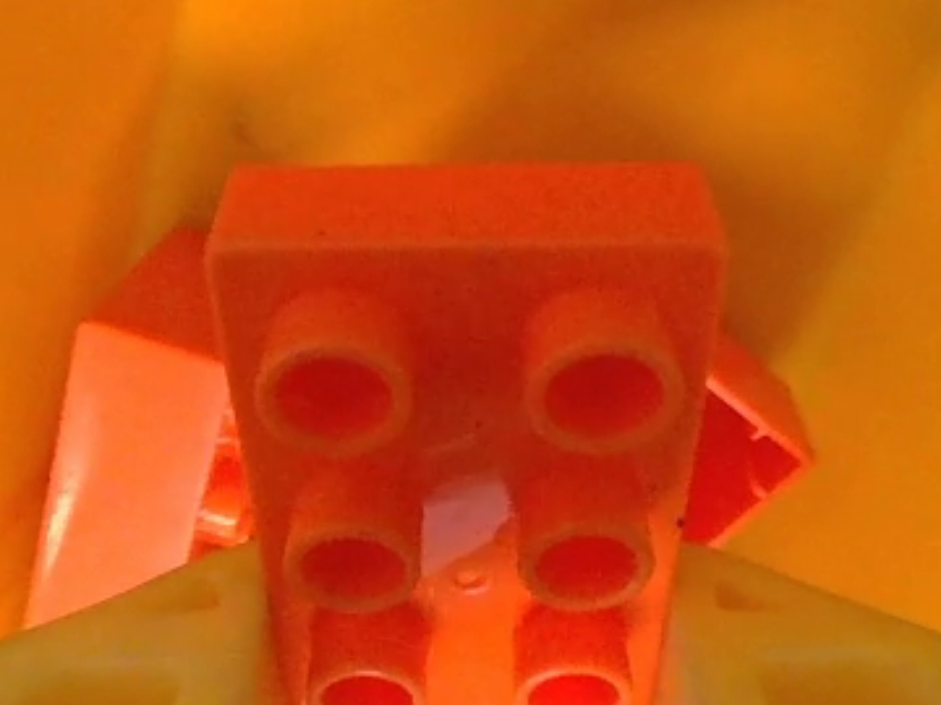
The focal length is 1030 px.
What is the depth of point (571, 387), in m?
0.06
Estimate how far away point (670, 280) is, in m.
0.06
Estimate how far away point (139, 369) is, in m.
0.12
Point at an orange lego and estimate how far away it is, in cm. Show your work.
Position in the image: (469, 345)
Endpoints: (253, 497), (685, 494)
Size in pixels = √((685 - 253)² + (497 - 494)²) = 432 px
Actual size ≈ 2.9 cm
Depth = focal length × actual size / size in pixels = 1030 × 2.9 / 432 = 6.9 cm
